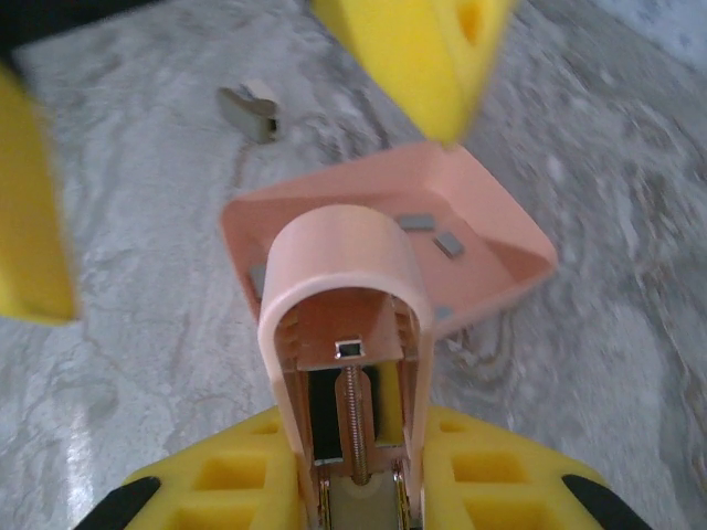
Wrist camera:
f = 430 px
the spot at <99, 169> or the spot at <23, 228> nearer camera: spot at <23, 228>
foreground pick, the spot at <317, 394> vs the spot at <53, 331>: spot at <317, 394>
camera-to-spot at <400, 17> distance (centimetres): 7
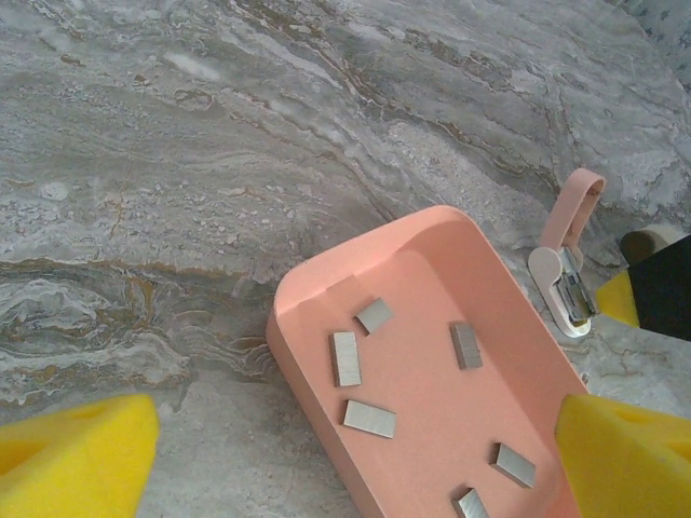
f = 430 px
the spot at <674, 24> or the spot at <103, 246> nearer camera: spot at <103, 246>
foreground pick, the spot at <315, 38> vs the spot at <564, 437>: spot at <564, 437>
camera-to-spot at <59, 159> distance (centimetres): 20
